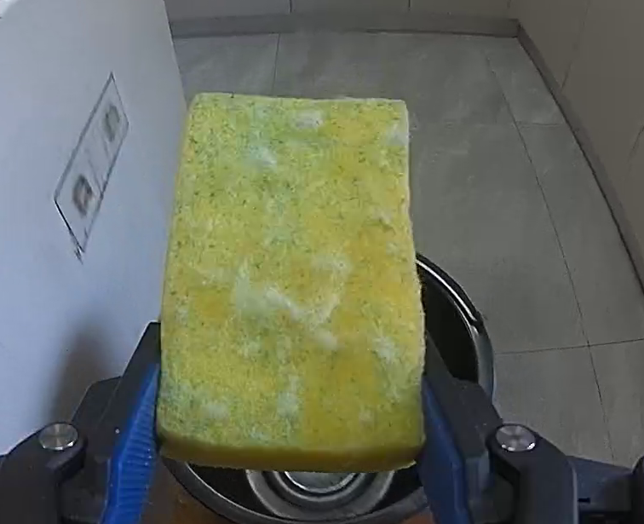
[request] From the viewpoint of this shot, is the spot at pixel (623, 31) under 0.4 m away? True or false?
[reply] false
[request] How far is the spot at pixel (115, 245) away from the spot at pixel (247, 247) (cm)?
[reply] 45.9 cm
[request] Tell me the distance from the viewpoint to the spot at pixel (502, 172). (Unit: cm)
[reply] 136.9 cm
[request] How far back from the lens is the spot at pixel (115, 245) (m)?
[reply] 0.529 m
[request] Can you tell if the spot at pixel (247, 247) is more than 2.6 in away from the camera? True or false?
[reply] true
